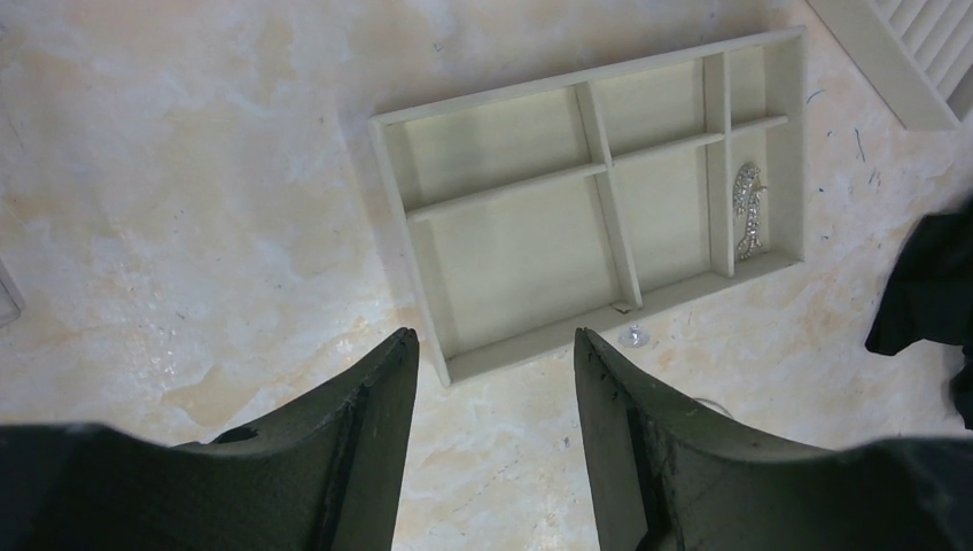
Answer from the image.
Relative to the jaws, the side-to-side position of the tray at pixel <396, 195> is 1.7 inches left.
Depth-wise, along the approach, the tray at pixel <396, 195> lies in front of the fingers by 3.3 inches.
